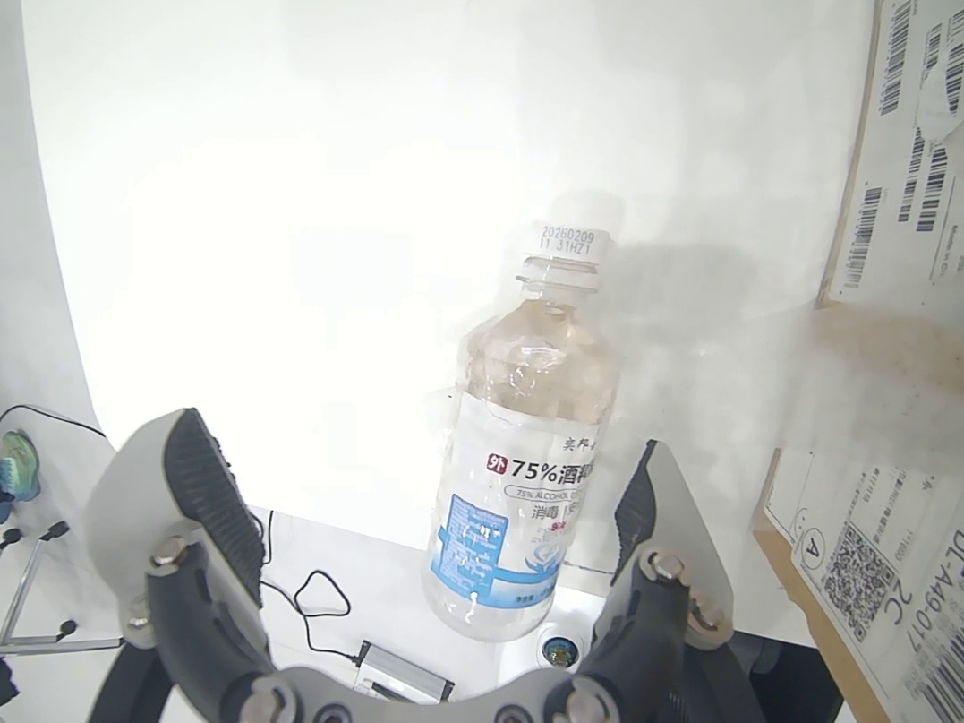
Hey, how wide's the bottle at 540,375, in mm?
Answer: 55
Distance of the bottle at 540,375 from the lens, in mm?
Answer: 154
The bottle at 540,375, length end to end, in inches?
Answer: 6.8
